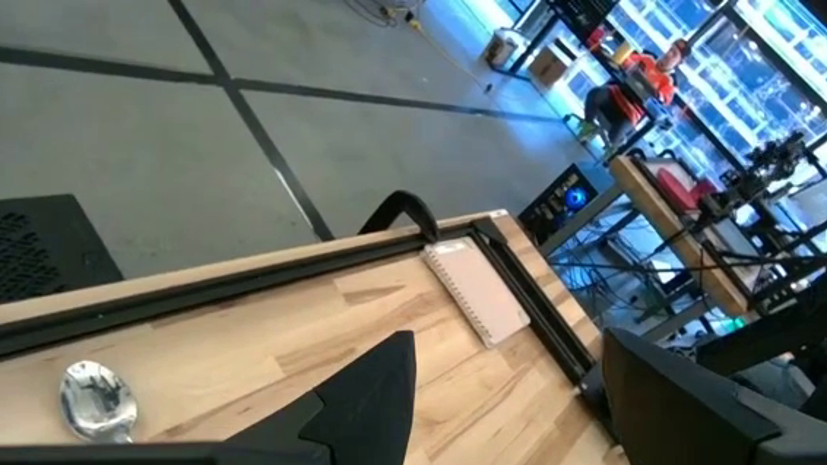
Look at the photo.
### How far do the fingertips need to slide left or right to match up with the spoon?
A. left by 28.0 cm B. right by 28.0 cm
A.

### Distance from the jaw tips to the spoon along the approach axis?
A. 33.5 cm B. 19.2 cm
B.

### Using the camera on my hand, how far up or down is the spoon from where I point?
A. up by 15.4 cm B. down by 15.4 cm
B.

